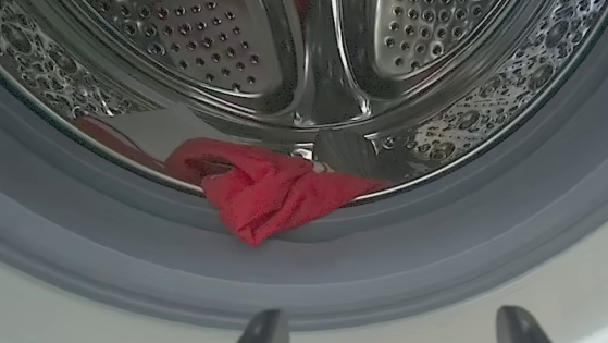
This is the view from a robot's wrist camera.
The straight-line distance between the surface at (36,286) and the surface at (581,167) is 0.222 m.
Between the surface at (284,265) and the surface at (579,219), the distance is 0.123 m.
The surface at (579,219) has a depth from the camera of 0.199 m.
The estimated depth of the surface at (129,307) from the camera is 0.228 m.
